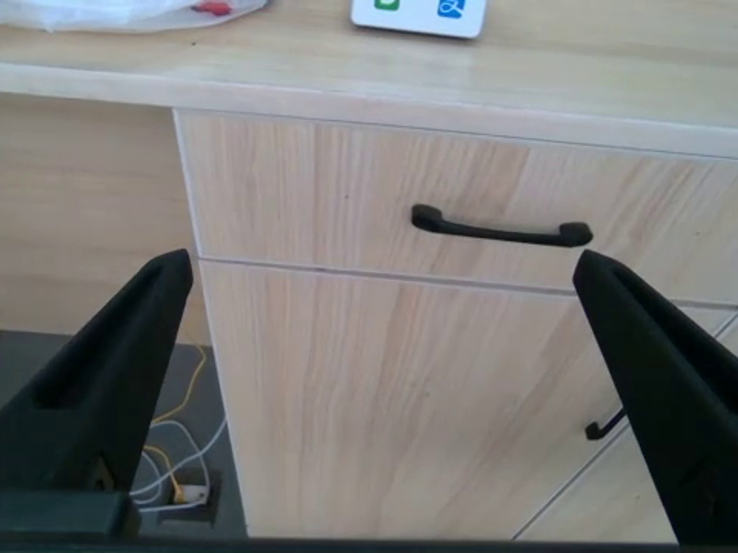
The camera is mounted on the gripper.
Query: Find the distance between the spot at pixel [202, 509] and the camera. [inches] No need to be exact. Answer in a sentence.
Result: The spot at pixel [202, 509] has a depth from the camera of 41 inches.
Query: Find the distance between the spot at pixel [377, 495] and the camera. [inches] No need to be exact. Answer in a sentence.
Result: The spot at pixel [377, 495] has a depth from the camera of 28 inches.
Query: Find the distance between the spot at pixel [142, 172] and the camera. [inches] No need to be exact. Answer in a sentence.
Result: The spot at pixel [142, 172] has a depth from the camera of 36 inches.
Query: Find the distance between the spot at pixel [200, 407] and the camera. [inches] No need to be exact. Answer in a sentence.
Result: The spot at pixel [200, 407] has a depth from the camera of 46 inches.
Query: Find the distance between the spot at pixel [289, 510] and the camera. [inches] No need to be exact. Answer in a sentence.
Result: The spot at pixel [289, 510] has a depth from the camera of 30 inches.
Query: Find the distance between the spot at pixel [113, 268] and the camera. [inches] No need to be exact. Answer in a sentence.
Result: The spot at pixel [113, 268] has a depth from the camera of 43 inches.
